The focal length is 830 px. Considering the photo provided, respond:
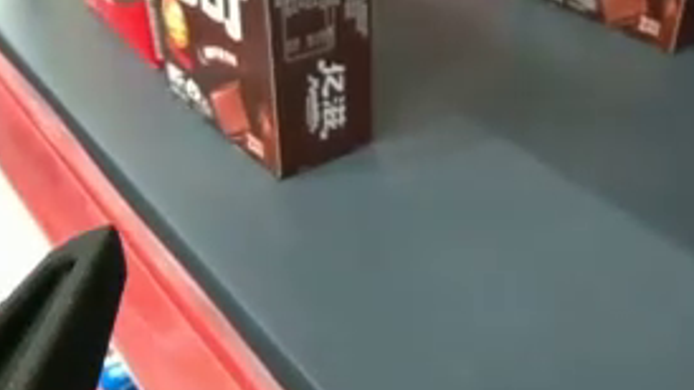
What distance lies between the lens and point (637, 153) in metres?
0.335

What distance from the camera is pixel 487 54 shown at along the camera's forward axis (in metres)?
0.413

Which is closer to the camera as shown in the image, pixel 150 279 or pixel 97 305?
pixel 97 305

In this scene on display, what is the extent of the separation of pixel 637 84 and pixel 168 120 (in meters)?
0.213

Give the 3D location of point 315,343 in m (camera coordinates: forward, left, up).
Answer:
(0.257, 0.010, -0.047)

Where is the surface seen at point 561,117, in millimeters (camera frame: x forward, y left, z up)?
(360, -94, 33)

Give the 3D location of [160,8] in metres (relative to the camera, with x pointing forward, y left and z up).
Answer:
(0.356, 0.076, 0.076)

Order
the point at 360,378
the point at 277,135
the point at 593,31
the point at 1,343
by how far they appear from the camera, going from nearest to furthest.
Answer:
the point at 1,343, the point at 360,378, the point at 277,135, the point at 593,31

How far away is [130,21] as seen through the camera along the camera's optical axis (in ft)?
1.366

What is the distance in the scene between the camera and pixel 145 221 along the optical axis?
32.1 centimetres

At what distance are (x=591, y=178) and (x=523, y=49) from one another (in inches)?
4.53

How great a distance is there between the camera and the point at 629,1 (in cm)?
43.3

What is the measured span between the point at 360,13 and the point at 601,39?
17.1 centimetres

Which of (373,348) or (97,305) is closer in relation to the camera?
(97,305)

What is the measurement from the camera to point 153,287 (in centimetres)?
29.3

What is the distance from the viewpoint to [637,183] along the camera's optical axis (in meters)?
0.318

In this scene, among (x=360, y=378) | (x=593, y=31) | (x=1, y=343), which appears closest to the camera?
(x=1, y=343)

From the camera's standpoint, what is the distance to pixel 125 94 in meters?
0.387

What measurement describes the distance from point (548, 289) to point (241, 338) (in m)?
0.103

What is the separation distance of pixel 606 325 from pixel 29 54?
305 mm

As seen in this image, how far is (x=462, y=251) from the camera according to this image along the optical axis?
0.290 metres

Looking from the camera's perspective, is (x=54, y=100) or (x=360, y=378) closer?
(x=360, y=378)

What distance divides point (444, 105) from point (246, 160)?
9.4 cm
